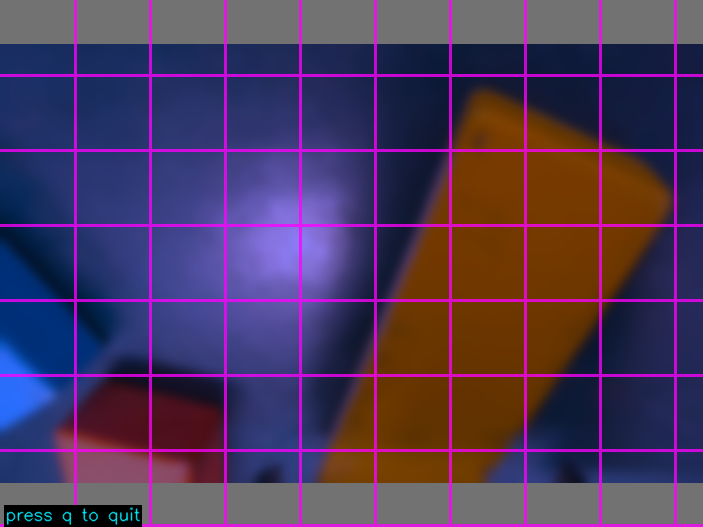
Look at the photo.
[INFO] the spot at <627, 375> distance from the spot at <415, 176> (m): 0.055
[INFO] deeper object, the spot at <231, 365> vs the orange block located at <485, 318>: spot at <231, 365>
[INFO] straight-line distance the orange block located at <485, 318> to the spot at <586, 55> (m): 0.039
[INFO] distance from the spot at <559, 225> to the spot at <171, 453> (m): 0.088
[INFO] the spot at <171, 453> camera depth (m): 0.105
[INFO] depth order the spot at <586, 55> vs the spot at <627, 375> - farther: spot at <627, 375>
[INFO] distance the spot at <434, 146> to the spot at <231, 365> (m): 0.063
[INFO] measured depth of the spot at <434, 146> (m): 0.076
